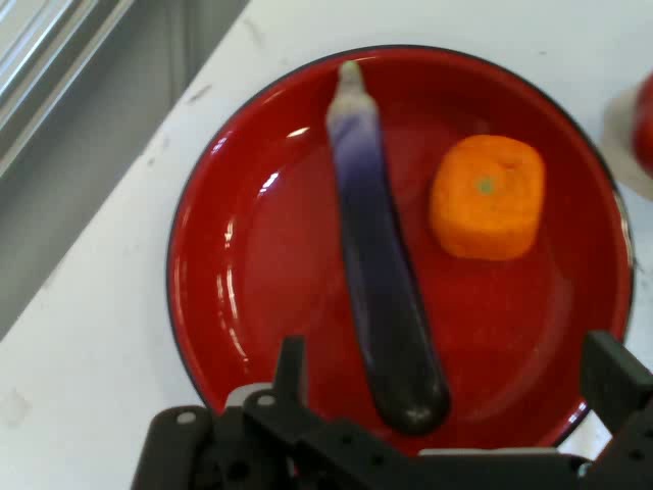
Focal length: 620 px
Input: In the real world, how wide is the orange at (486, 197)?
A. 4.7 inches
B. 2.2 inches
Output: B
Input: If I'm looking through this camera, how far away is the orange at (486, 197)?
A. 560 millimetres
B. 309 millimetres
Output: B
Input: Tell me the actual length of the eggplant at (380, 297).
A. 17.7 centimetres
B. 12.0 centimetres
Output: A
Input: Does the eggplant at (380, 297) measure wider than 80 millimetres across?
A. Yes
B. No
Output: B
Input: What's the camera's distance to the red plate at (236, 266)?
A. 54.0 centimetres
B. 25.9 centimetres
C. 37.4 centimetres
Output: C
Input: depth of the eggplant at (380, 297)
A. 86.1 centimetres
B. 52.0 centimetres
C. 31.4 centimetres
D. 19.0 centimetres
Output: C
